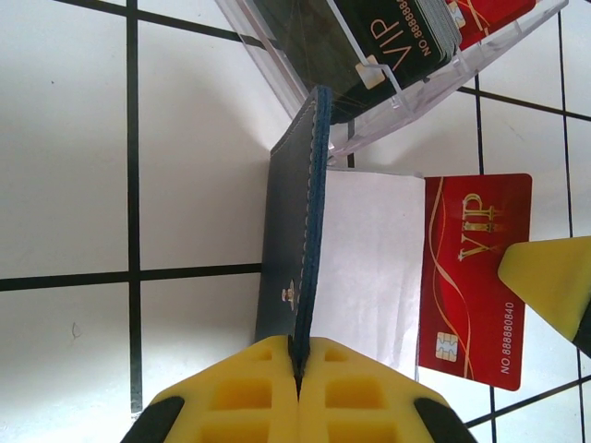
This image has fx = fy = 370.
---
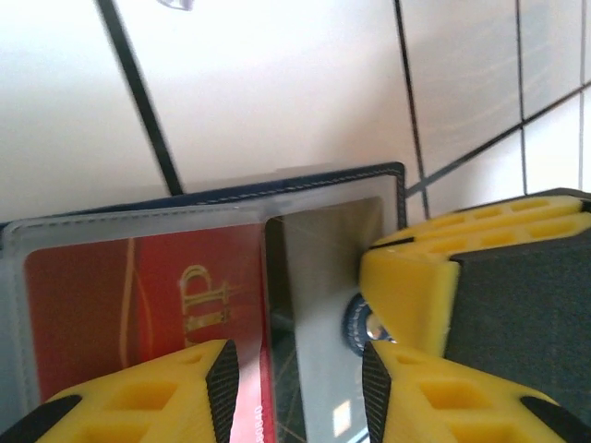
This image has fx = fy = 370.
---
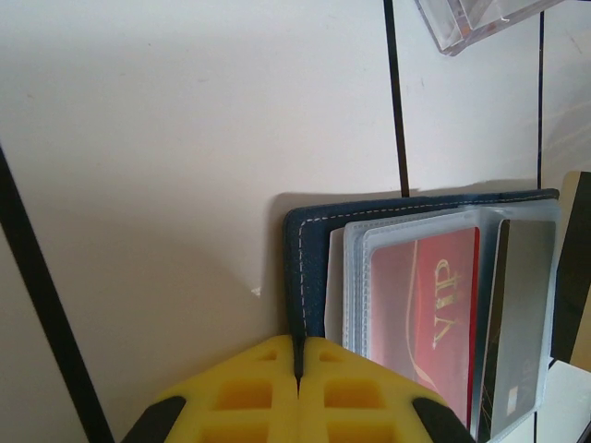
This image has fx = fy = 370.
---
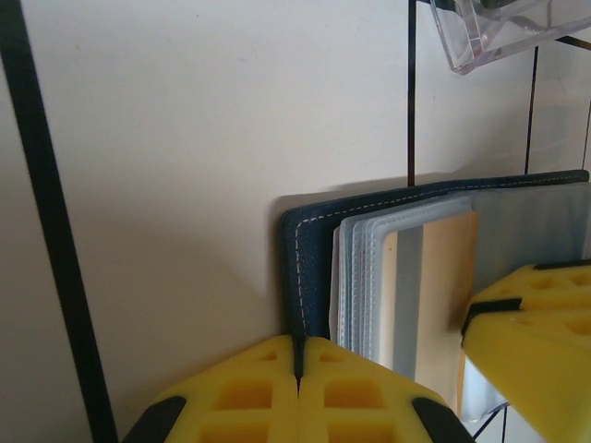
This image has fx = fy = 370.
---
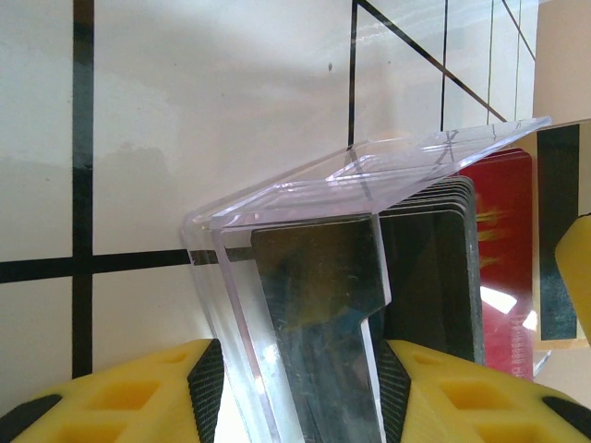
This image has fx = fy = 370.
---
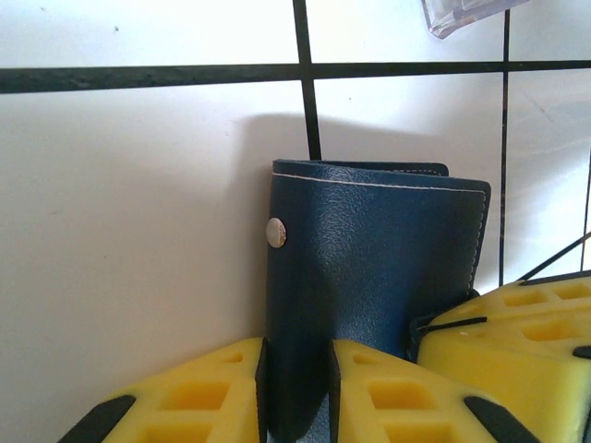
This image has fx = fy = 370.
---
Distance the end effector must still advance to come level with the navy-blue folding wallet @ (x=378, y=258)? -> Roughly 0.009 m.
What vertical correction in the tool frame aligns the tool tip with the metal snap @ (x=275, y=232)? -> 0.034 m up.
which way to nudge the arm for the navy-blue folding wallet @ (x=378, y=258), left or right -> Right.
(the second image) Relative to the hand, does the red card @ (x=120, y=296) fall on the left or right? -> Left.
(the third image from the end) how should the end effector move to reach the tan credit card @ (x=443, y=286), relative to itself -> 0.046 m right, 0.002 m up, 0.027 m forward.
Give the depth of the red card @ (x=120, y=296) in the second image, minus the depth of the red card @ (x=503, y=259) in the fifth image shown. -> -0.034 m.
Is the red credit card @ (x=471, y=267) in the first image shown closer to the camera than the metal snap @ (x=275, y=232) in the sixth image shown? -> Nope.
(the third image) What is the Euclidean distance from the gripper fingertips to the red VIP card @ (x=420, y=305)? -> Roughly 0.041 m.
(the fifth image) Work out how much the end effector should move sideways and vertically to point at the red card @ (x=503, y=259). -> 0.062 m right, 0.013 m up.
